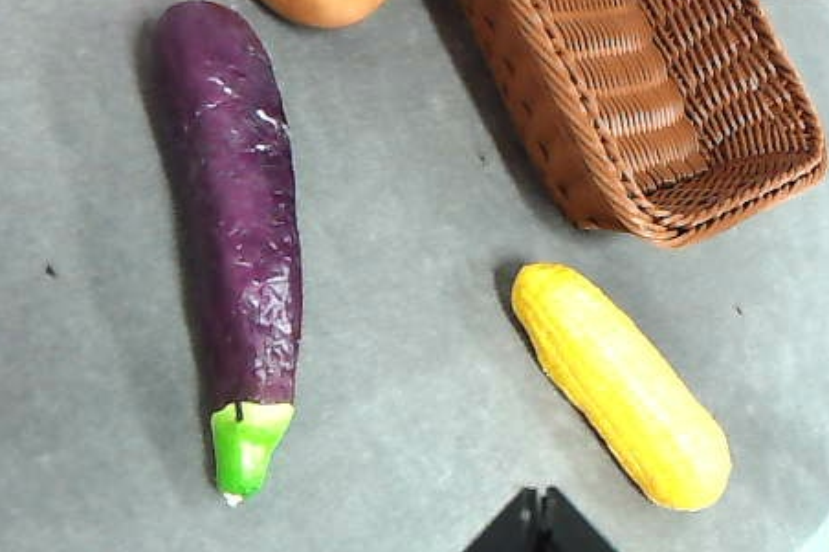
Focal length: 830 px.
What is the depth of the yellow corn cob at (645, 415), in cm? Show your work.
Physical size ≈ 13.2 cm
Opposite edges: (524, 267), (715, 500)
Size in pixels = √((715 − 524)² + (500 − 267)²) = 301 px
Depth = focal length × physical size ÷ size in pixels = 830 × 13.2 ÷ 301 = 36.4 cm
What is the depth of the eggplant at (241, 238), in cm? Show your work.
Physical size ≈ 15.0 cm
Opposite edges: (205, 2), (274, 448)
Size in pixels = √((274 − 205)² + (448 − 2)²) = 451 px
Depth = focal length × physical size ÷ size in pixels = 830 × 15.0 ÷ 451 = 27.6 cm
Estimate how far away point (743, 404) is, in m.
0.45
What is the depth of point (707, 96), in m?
0.49
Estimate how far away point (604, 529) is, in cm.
36.4
